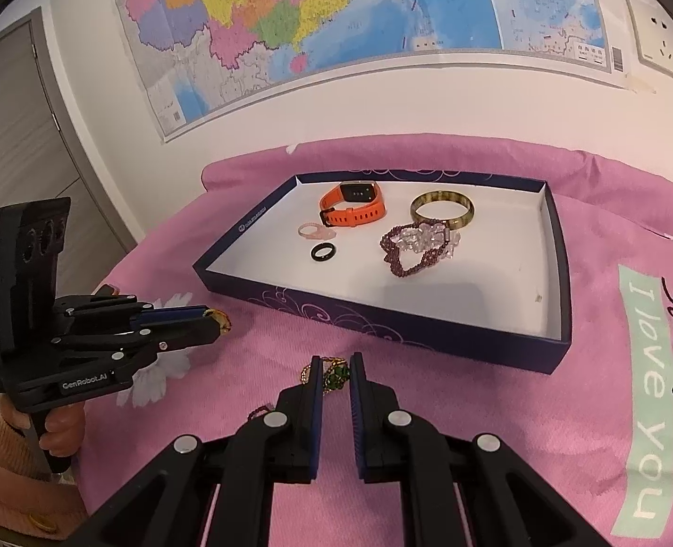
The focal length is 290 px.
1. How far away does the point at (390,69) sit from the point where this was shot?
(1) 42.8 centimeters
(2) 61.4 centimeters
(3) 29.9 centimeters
(3) 29.9 centimeters
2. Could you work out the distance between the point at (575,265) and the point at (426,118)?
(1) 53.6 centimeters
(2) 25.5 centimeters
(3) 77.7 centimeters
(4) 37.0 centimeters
(2) 25.5 centimeters
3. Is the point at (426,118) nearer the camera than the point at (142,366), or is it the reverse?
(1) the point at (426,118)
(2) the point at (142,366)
(2) the point at (142,366)
